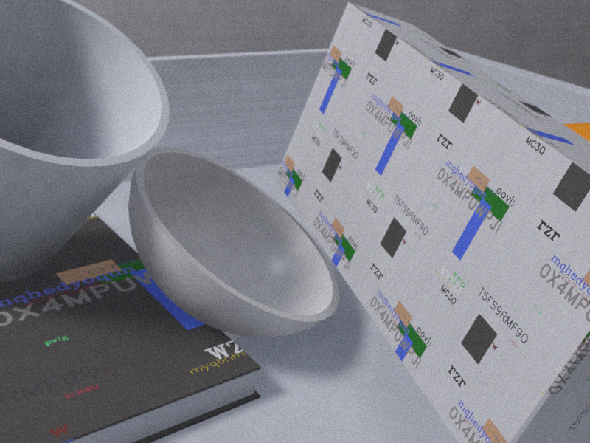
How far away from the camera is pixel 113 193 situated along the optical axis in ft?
1.331

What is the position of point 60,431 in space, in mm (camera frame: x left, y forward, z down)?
(67, 200, 60)

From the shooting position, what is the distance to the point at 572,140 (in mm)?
206

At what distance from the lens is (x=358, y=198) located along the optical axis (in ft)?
0.848

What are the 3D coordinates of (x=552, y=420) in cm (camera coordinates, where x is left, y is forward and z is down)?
(-6.8, 18.5, 5.3)

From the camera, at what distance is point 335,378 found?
0.813 ft

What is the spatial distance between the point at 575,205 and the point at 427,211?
0.056 meters

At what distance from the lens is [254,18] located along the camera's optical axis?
29.85 inches

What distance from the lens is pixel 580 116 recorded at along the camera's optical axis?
14.00 inches

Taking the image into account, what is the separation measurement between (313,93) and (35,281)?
0.453ft

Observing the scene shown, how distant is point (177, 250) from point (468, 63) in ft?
0.424

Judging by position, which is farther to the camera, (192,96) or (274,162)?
(274,162)

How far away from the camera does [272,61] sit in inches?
16.96

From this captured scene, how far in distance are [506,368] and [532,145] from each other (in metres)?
0.061

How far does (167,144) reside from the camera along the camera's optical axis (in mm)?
425

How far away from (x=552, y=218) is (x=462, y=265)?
3.4 cm

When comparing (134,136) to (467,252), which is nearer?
(467,252)

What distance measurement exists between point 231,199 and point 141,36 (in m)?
0.484

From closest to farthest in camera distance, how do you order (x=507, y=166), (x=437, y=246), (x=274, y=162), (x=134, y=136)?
(x=507, y=166) → (x=437, y=246) → (x=134, y=136) → (x=274, y=162)

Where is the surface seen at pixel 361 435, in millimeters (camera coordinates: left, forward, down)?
(-21, 221, 68)

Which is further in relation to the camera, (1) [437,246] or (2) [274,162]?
(2) [274,162]

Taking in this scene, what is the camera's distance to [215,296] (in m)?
0.223

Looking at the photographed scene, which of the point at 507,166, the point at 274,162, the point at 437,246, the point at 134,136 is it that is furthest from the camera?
the point at 274,162
